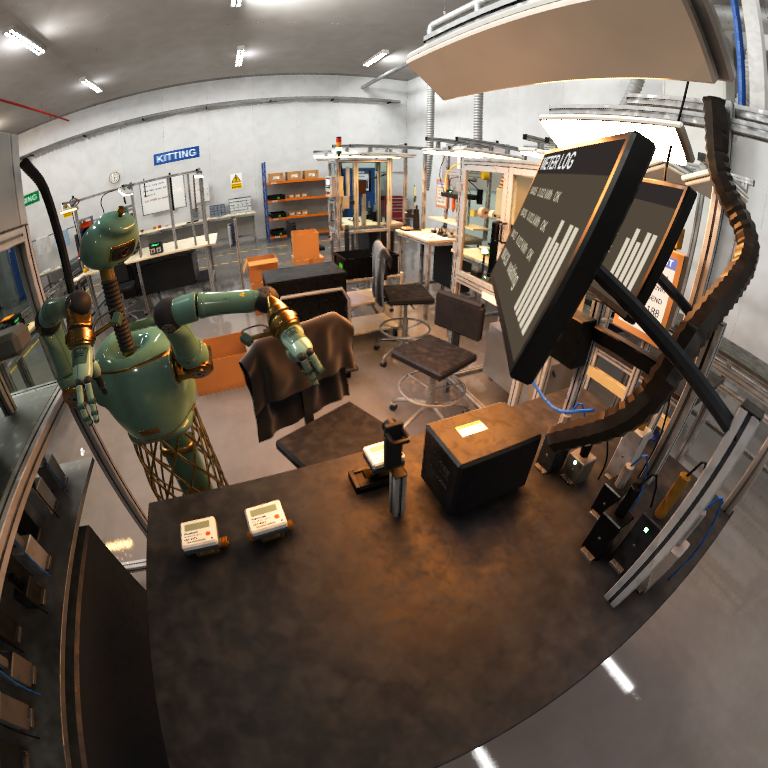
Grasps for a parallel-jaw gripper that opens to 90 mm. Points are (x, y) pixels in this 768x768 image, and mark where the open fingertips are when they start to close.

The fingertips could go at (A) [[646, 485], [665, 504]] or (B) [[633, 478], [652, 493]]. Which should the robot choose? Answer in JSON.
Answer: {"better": "B", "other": "finger_hits_object"}

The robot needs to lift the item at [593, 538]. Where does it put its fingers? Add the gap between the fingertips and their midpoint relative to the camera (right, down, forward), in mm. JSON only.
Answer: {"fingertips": [[632, 473], [650, 493]], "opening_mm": 60, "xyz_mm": [520, 201, 600]}

